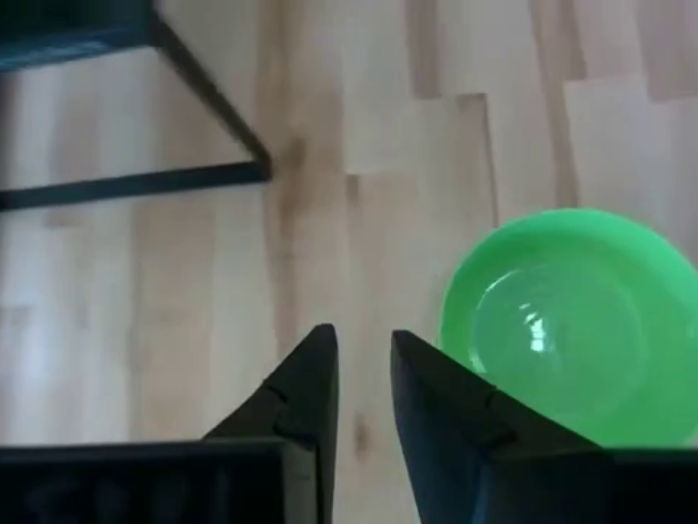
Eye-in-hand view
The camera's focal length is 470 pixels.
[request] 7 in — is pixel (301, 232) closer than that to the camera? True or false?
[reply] false
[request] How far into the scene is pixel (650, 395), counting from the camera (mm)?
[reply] about 232 mm
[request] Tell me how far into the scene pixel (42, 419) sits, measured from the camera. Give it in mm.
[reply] about 297 mm
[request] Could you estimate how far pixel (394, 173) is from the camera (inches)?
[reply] about 11.3 in
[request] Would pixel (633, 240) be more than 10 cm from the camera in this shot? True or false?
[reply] true
